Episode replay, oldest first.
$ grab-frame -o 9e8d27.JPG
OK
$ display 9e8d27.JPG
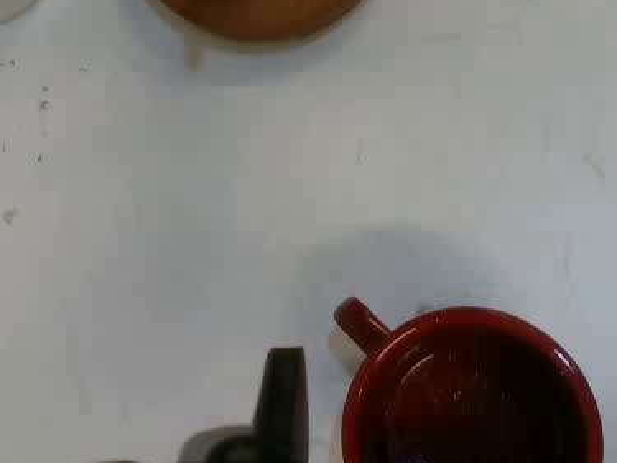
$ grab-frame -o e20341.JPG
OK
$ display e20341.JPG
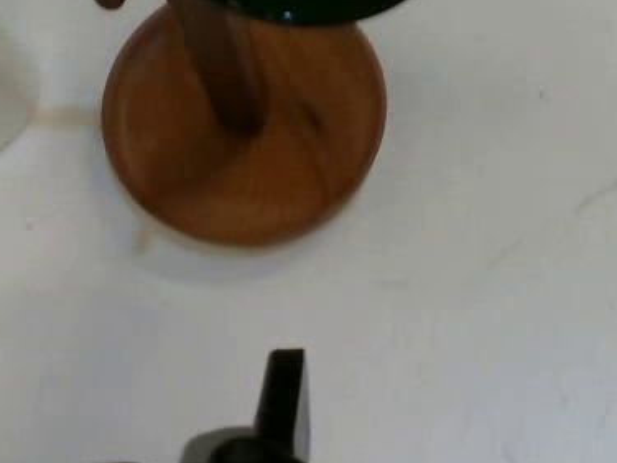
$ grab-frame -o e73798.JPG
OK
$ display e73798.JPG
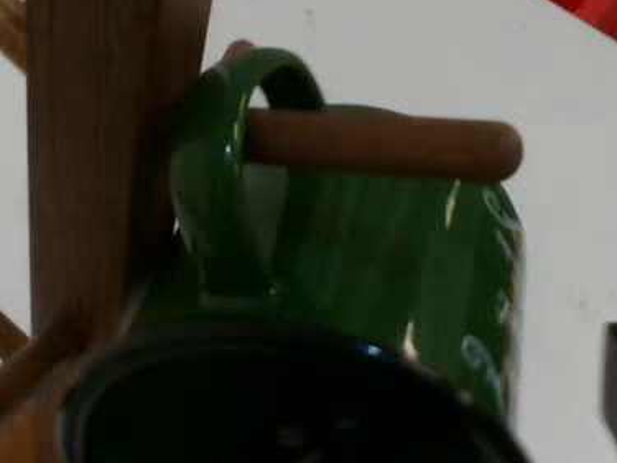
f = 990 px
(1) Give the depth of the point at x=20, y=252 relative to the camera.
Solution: 18.8 inches
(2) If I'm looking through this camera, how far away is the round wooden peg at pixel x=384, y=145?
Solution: 5.8 inches
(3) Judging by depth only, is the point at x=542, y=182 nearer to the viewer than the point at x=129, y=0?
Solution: no
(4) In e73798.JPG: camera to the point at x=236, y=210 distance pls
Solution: 5.6 inches
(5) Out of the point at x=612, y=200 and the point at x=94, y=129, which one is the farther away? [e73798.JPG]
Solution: the point at x=612, y=200
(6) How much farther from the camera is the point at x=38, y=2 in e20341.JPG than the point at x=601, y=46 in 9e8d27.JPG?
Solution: 3.4 inches
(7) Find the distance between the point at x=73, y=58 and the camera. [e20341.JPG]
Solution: 22.2 inches
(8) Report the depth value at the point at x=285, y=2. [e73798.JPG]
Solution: 24.1 inches
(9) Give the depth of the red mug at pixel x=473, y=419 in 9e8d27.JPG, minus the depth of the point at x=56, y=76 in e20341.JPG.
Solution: -4.1 inches
